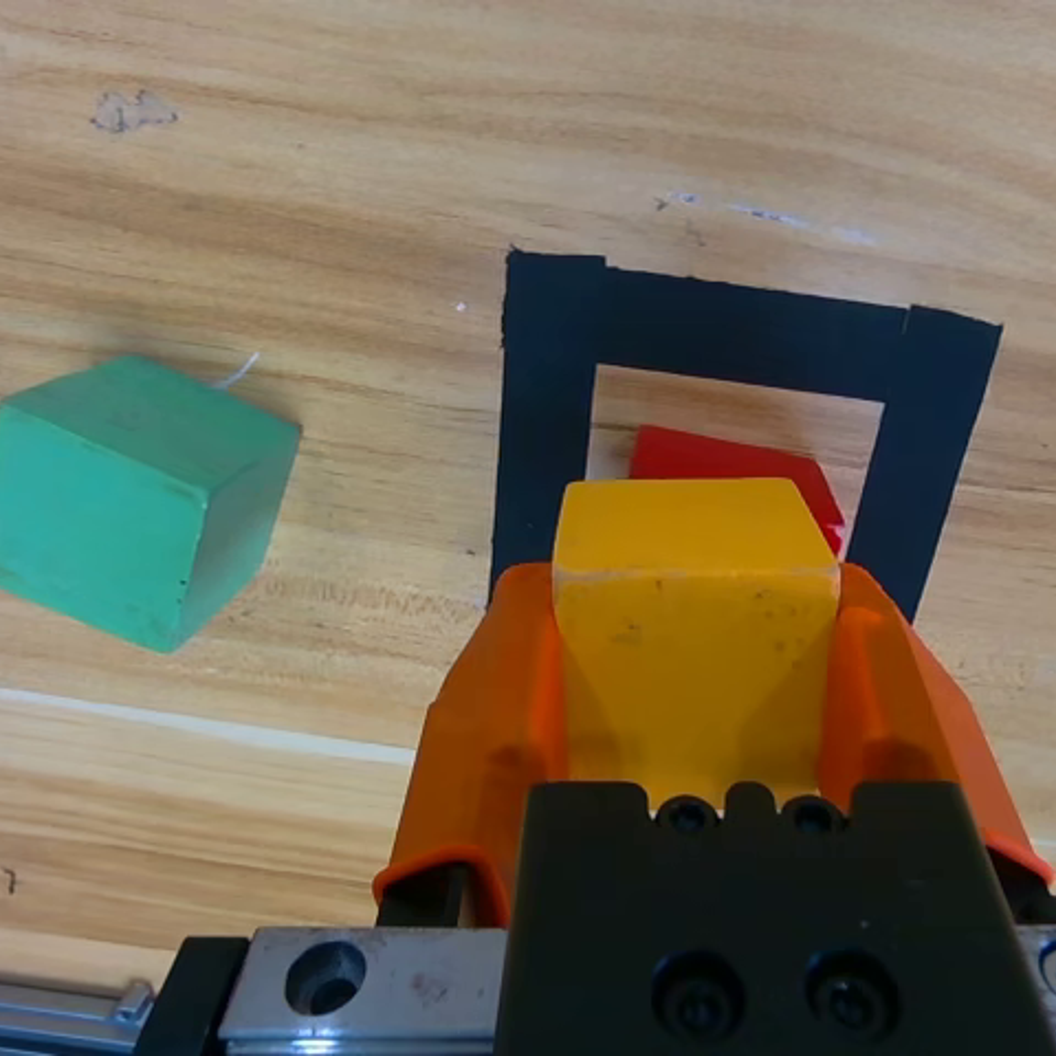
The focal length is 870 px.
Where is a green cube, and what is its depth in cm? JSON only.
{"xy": [135, 478], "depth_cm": 15.7}
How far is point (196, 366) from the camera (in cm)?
18.9
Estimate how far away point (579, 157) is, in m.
0.168
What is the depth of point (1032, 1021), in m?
0.062
